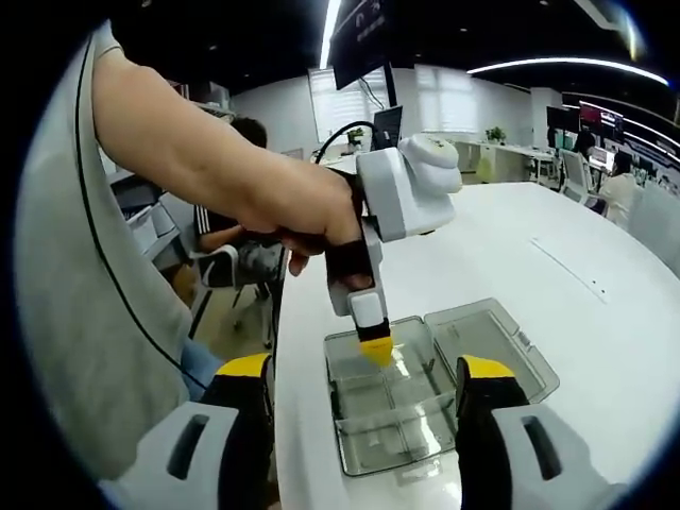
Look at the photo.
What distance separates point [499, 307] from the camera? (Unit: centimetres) about 25.9 centimetres
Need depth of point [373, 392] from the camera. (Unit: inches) about 8.8 inches
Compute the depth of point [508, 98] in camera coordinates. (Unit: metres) about 3.268 metres
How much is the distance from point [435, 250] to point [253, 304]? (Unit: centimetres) about 144.3 centimetres
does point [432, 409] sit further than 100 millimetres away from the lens yes
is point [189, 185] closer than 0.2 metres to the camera yes
